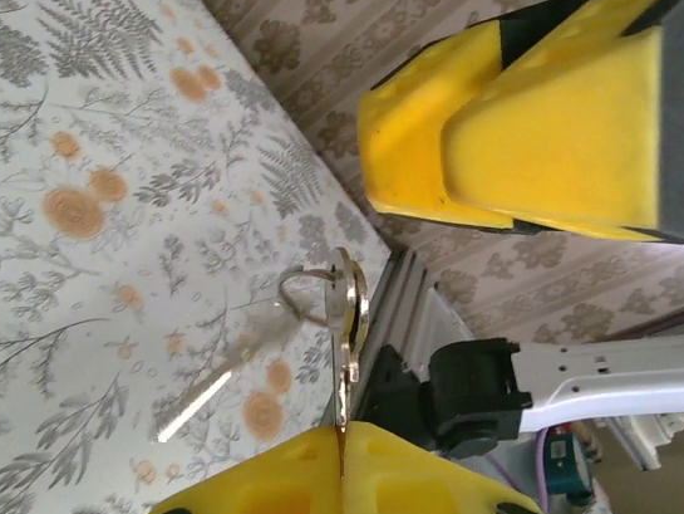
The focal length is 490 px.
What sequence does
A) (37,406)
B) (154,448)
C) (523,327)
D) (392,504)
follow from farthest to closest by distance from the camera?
(523,327), (154,448), (37,406), (392,504)

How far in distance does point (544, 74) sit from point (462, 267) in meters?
0.65

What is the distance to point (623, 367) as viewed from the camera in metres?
0.38

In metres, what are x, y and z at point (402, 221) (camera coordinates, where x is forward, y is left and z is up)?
(0.713, -0.087, 0.050)

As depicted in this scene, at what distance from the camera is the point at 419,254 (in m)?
0.73

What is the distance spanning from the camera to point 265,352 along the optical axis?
41.1 cm

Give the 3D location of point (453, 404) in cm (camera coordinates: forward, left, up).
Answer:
(39.1, -9.0, -11.9)

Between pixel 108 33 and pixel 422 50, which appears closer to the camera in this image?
pixel 422 50

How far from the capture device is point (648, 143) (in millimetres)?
83

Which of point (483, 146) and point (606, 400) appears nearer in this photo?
point (483, 146)

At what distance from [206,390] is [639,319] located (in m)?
0.62

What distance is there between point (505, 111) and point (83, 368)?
29.0 centimetres

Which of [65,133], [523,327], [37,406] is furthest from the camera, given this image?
[523,327]

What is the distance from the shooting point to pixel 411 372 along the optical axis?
0.56 metres

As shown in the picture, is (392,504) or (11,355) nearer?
(392,504)

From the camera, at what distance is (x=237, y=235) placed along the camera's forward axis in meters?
0.45

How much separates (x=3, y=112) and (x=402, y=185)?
0.33 m

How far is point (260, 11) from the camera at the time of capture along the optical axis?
627 mm

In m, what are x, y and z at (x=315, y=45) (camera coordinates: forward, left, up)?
(0.627, 0.034, 0.267)

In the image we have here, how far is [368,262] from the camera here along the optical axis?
617 mm

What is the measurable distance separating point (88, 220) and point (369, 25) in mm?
420

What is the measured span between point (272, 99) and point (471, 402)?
42.5 cm

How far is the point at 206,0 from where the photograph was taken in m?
0.64
